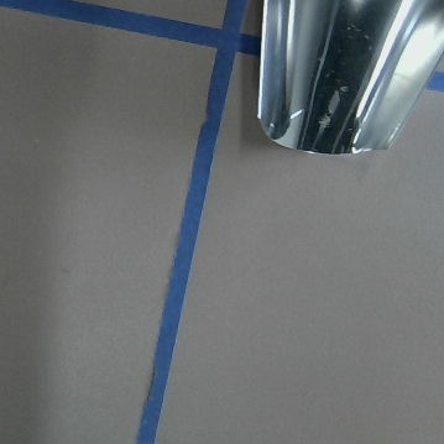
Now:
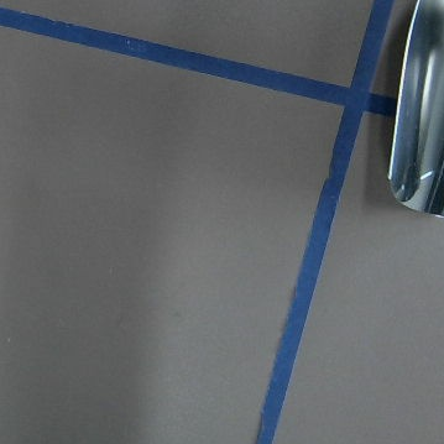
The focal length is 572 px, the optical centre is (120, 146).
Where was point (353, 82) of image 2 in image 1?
[224, 23]
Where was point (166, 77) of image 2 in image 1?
[35, 26]
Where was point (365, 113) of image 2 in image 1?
[237, 54]
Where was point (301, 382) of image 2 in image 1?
[189, 325]
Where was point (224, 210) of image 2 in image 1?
[104, 161]
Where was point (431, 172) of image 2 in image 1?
[301, 110]
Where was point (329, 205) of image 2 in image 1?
[207, 149]
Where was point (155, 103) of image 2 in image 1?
[25, 54]
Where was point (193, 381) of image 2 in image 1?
[84, 335]
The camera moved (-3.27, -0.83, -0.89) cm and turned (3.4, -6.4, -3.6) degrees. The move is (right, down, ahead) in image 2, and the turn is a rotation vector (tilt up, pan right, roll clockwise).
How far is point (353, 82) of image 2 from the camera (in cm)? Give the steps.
Match in image 1: (224, 23)
Lens distortion: small
Without the rotation = (224, 23) rotated by (-3.4, 6.4, 3.6) degrees = (297, 64)
Disparity in x = 297 - 353 = -56 px
Pixels from centre = 297 - 120 = 177 px
Depth = (focal length * move right - pixels from centre * move ahead) / disparity = (572 * (-3.27) - 177 * (-0.89)) / (-56) = (-1870.44 - (-157.53)) / (-56) = -1712.91 / (-56) = 30.6 cm
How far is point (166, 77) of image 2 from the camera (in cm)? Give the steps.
Match in image 1: (35, 26)
Lens distortion: small
Without the rotation = (35, 26) rotated by (-3.4, 6.4, 3.6) degrees = (107, 59)
Disparity in x = 107 - 166 = -59 px
Pixels from centre = 107 - 120 = -13 px
Depth = (focal length * move right - pixels from centre * move ahead) / disparity = (572 * (-3.27) - (-13) * (-0.89)) / (-59) = (-1870.44 - 11.57) / (-59) = -1882.01 / (-59) = 31.9 cm
